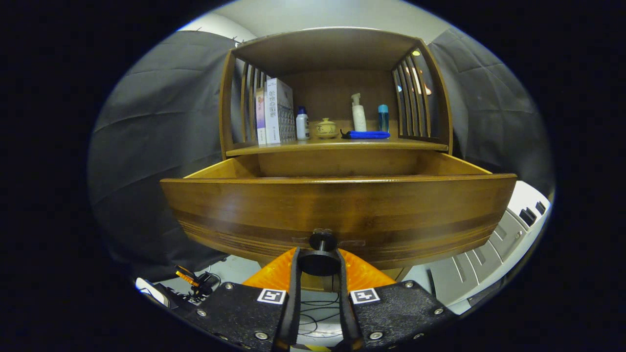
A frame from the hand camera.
In this image, the depth of the countertop at (337, 145) is roughly 0.305 m.
The camera's distance to the blue bottle at (383, 118) comes out to 0.488 m.
The estimated depth of the pump bottle at (358, 113) from the camera is 0.505 m.
The range from the camera to the little round pot at (326, 128) is 0.503 m.
The estimated distance from the spot at (348, 92) to the blue bottle at (383, 118) is 0.202 m.
The small white bottle at (302, 124) is at a depth of 0.496 m.
From where the picture was taken, the spot at (258, 93) is about 0.444 m away.
In camera coordinates, the blue cloth at (368, 134) has a depth of 0.453 m.
